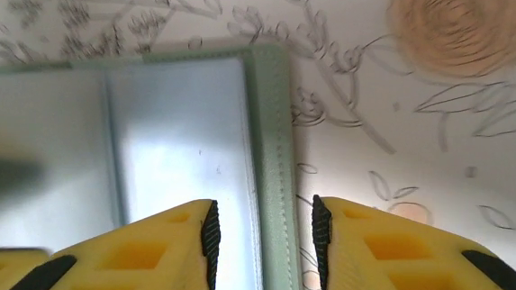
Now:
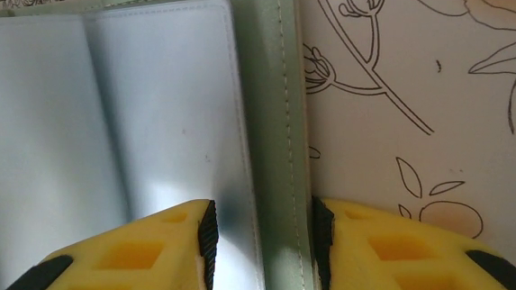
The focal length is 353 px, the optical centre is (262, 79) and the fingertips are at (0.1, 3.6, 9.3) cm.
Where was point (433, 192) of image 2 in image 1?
[396, 196]
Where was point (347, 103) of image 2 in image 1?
[335, 132]
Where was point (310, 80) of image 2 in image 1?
[309, 116]
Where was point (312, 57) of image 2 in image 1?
[311, 100]
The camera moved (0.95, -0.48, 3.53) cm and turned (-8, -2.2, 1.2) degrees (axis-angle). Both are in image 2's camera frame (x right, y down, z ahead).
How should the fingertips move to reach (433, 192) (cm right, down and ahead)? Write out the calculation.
In image 1: (396, 196)
Lens distortion: small
Corrected for the turn = (396, 196) rotated by (8, 2.2, -1.2) degrees = (409, 142)
Shift in y = 142 - 192 = -50 px
Pixels from centre = 142 - 79 = 63 px
Depth = (focal length * move down - pixels from centre * move ahead) / shift = (353 * (-0.48) - 63 * 3.53) / (-50) = (-169.44 - 222.39) / (-50) = -391.83 / (-50) = 7.8 cm
Right of the camera = (x - centre x) * depth / focal length = (433 - 262) * 7.8 / 353 = 3.8 cm
Down from the camera = (y - centre y) * depth / focal length = (192 - 79) * 7.8 / 353 = 2.5 cm
Offset = (right, down, depth) - fingertips = (3.8, 2.5, 7.8) - (0.1, 3.6, 9.3) = (3.7, -1.1, -1.5) cm
Between the fingers? maybe
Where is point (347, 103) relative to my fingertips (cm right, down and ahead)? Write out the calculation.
In image 1: (335, 132)
Lens distortion: small
Corrected for the turn = (335, 132) rotated by (8, 2.2, -1.2) degrees = (349, 81)
Shift in y = 81 - 103 = -22 px
Pixels from centre = 81 - 79 = 2 px
Depth = (focal length * move down - pixels from centre * move ahead) / shift = (353 * (-0.48) - 2 * 3.53) / (-22) = (-169.44 - 7.06) / (-22) = -176.5 / (-22) = 8.0 cm
Right of the camera = (x - centre x) * depth / focal length = (347 - 262) * 8.0 / 353 = 1.9 cm
Down from the camera = (y - centre y) * depth / focal length = (103 - 79) * 8.0 / 353 = 0.5 cm
Offset = (right, down, depth) - fingertips = (1.9, 0.5, 8.0) - (0.1, 3.6, 9.3) = (1.8, -3.1, -1.3) cm
Between the fingers? no
